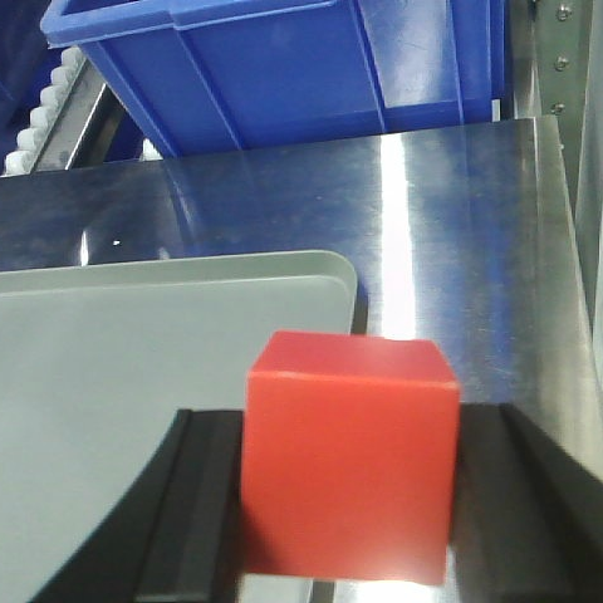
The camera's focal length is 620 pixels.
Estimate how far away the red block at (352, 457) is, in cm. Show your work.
Real size: about 3.4 cm
Edges: (242, 452), (454, 463)
Size in pixels = sqrt((454 - 242)^2 + (463 - 452)^2) = 212 px
Distance = focal length * real size / size in pixels = 620 * 3.4 / 212 = 9.9 cm
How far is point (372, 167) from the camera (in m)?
0.488
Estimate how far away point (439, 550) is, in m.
0.101
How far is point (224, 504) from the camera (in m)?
0.093
